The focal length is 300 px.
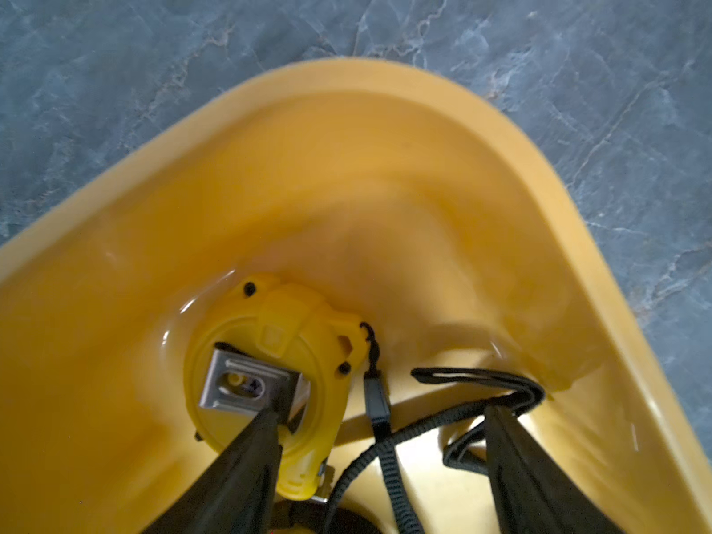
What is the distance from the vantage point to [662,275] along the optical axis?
11.0cm

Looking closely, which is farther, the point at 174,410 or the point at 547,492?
the point at 174,410

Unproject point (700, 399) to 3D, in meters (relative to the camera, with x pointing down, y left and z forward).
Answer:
(0.051, -0.140, 0.112)

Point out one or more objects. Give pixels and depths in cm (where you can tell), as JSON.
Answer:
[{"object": "shallow yellow plastic storage box", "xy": [362, 73]}, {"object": "yellow tape measure", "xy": [278, 333], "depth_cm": 10.5}]

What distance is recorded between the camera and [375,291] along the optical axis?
0.122 m

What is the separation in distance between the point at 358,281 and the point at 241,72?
0.091 m

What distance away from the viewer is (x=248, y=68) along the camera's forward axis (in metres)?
0.121

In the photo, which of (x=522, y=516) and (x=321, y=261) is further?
(x=321, y=261)

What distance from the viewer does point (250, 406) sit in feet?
0.350

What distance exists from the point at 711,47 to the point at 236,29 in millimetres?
183

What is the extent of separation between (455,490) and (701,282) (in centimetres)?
12.6

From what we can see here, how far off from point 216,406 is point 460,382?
91 millimetres

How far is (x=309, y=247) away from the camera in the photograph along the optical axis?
4.85 inches

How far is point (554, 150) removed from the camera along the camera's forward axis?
0.110m

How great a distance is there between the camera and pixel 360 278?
0.122m

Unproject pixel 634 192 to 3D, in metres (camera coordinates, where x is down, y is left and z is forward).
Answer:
(-0.027, -0.109, 0.108)

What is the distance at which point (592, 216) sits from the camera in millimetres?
111
